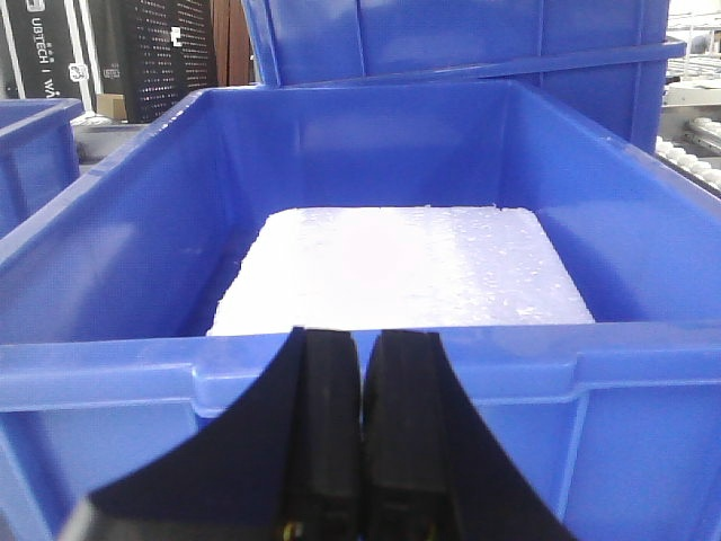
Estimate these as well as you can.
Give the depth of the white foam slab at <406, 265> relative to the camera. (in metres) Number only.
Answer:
0.416
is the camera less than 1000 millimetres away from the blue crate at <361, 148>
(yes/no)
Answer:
Yes
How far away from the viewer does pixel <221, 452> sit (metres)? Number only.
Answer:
0.072
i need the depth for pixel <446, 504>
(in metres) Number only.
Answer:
0.071
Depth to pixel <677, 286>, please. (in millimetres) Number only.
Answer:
288
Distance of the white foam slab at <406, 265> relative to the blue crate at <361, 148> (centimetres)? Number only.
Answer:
24.0
